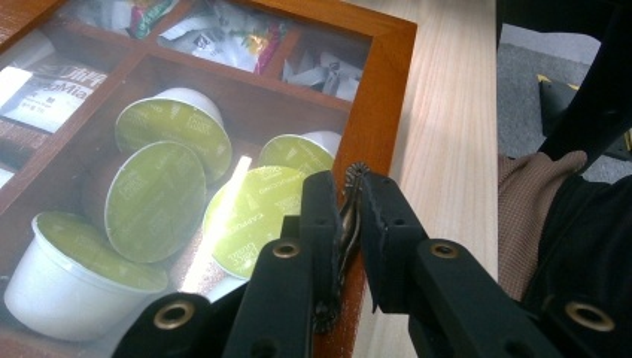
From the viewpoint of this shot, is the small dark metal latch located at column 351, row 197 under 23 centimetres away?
Yes.
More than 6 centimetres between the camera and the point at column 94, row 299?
Yes.
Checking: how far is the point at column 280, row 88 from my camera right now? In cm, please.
15.9 centimetres.
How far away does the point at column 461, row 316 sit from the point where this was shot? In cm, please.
5.4 centimetres.
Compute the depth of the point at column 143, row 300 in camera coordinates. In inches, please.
3.7 inches.
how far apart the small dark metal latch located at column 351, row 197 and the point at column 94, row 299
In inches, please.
3.8 inches.
